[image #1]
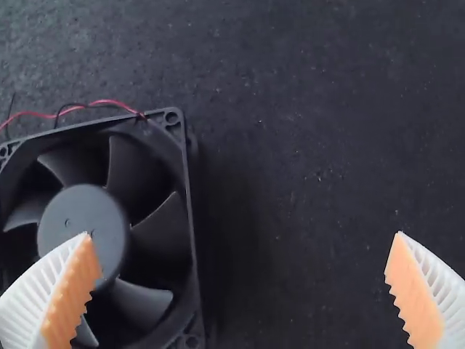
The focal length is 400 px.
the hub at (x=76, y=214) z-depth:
0.147 metres
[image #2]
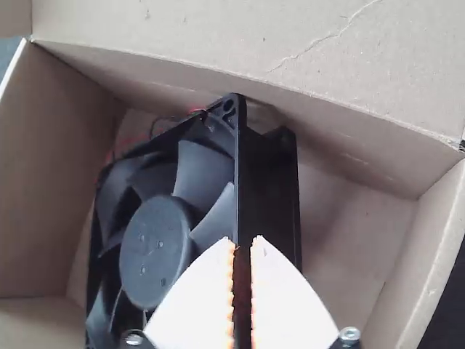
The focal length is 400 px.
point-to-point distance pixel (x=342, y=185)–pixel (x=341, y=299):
0.056 metres
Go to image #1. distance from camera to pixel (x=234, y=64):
0.200 metres
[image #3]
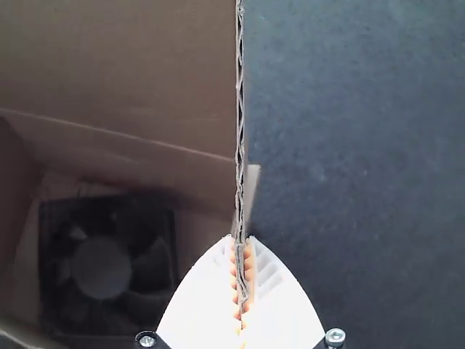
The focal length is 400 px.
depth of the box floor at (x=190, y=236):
0.274 metres
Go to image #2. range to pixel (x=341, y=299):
0.182 metres
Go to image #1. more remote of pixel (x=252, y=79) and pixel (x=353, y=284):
Pixel (x=252, y=79)
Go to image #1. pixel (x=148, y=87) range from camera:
0.201 metres
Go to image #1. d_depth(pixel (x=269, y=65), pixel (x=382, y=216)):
0.029 metres
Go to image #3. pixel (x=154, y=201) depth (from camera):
0.279 metres
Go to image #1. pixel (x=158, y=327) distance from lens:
0.139 metres
